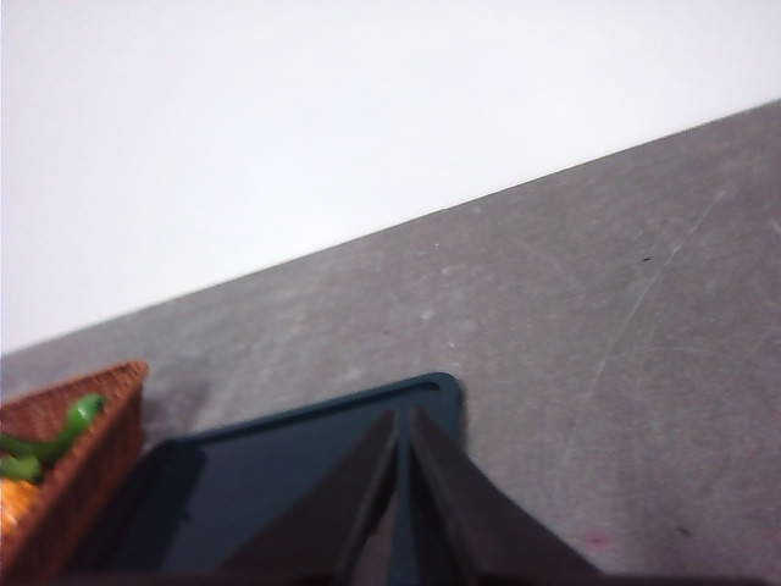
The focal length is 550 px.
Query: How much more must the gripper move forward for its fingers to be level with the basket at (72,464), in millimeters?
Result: 196
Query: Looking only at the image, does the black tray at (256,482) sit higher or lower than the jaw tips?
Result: lower
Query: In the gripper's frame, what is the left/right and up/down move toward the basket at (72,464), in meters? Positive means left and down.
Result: 0.218, 0.168
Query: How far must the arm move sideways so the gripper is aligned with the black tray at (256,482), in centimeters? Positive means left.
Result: 9.6
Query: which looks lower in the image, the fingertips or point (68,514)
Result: point (68,514)
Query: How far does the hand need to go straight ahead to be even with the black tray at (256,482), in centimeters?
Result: 19.4
